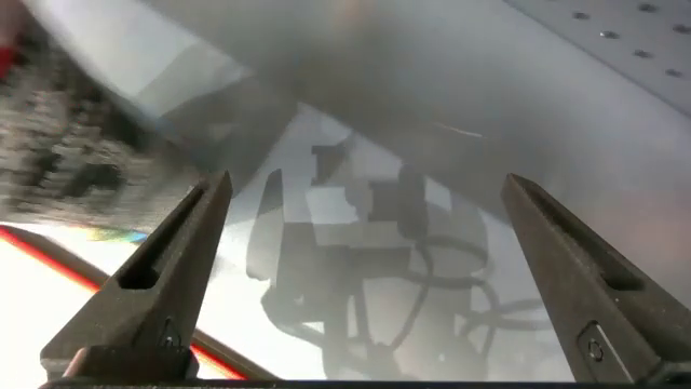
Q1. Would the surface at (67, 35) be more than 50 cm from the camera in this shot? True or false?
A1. False

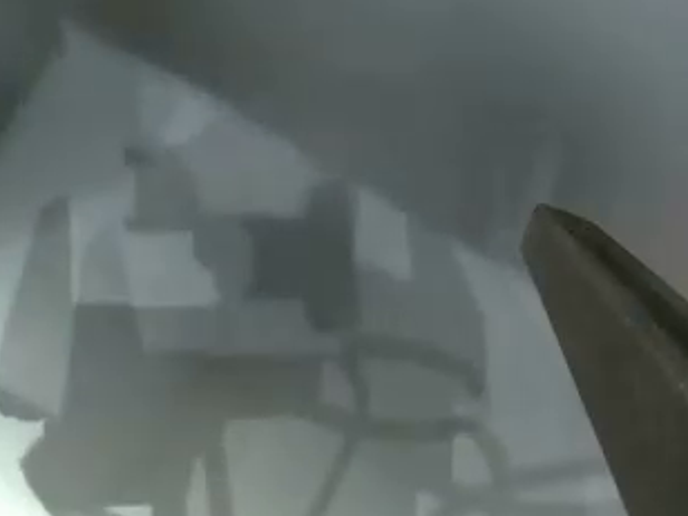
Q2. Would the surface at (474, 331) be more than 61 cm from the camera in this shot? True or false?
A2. False

